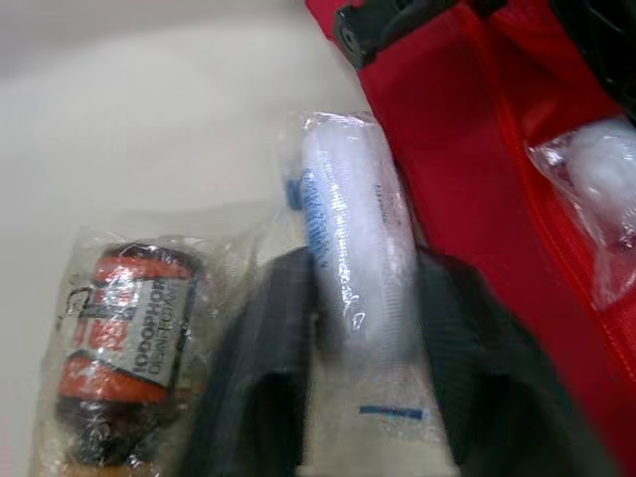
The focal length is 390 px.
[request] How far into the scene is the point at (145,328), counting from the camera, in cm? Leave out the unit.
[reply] 8.8
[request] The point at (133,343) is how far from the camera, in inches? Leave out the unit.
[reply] 3.4
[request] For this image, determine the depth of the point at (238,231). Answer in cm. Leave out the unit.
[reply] 11.4
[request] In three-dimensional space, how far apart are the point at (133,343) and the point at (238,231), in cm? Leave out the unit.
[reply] 4.2
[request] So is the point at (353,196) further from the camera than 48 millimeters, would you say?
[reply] yes
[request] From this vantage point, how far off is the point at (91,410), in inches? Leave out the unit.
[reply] 3.2
